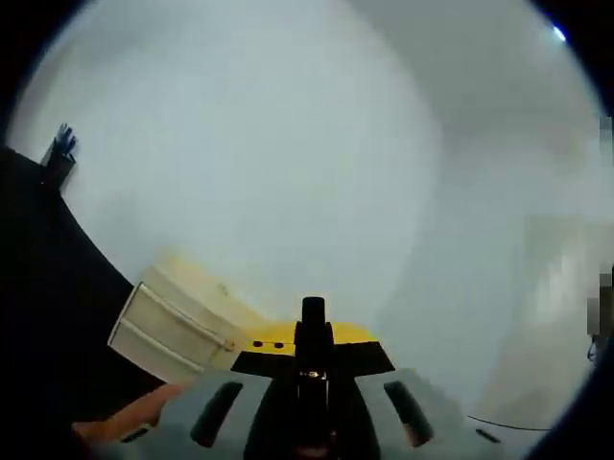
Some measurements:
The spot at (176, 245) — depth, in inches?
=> Its depth is about 14.6 in.
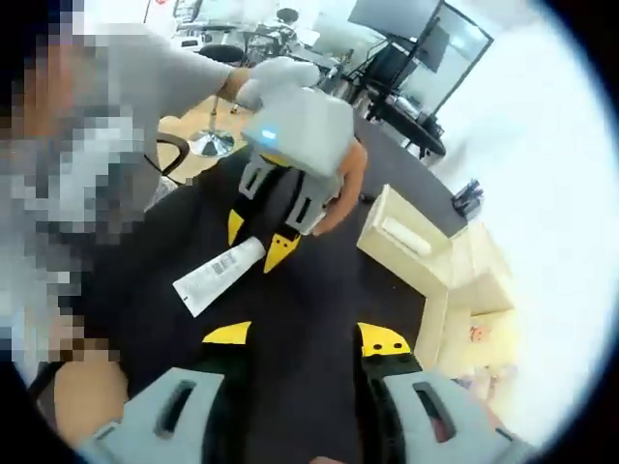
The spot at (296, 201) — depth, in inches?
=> Its depth is about 7.6 in.
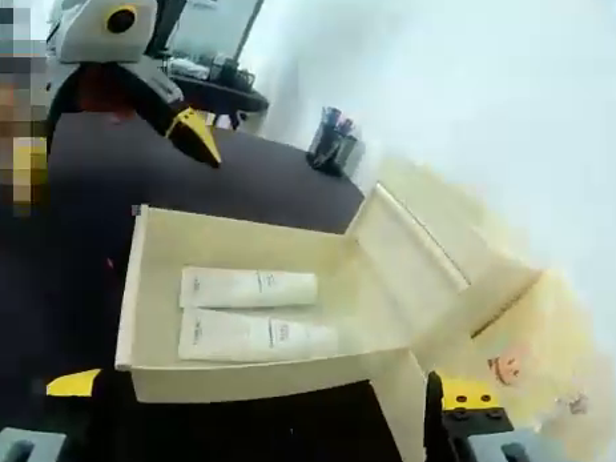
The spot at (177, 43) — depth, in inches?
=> Its depth is about 68.9 in.
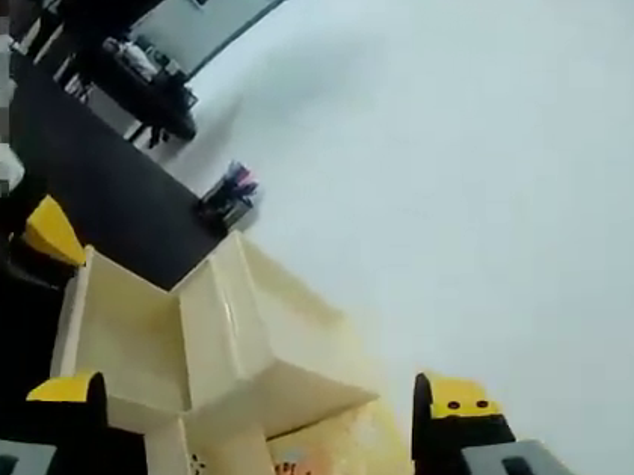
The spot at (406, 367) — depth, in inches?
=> Its depth is about 13.8 in.
